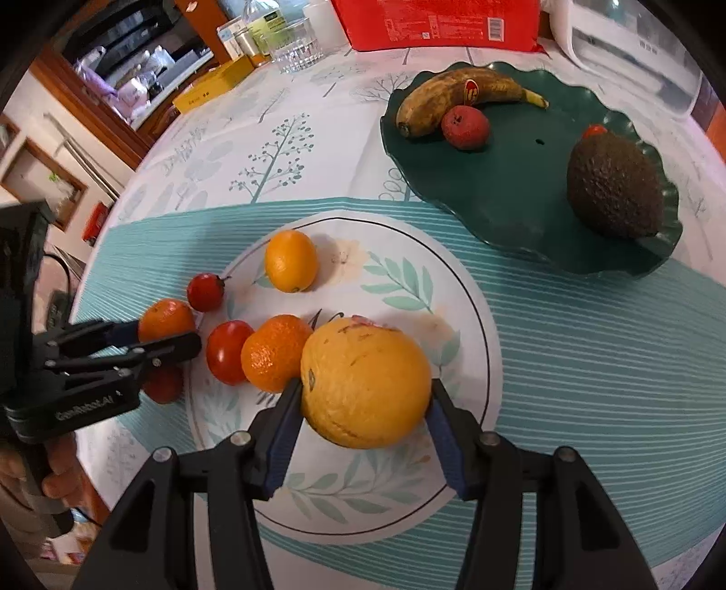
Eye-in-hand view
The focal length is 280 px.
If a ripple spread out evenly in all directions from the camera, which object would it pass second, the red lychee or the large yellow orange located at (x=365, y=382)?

The red lychee.

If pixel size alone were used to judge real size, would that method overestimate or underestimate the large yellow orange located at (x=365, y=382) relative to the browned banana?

Overestimate.

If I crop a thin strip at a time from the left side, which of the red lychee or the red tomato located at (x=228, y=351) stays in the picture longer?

The red lychee.

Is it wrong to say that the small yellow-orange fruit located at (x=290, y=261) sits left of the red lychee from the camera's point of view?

No.

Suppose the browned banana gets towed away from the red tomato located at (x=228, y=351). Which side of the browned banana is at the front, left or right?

Right.

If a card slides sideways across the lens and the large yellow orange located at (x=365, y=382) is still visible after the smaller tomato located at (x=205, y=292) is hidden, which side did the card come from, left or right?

Left.

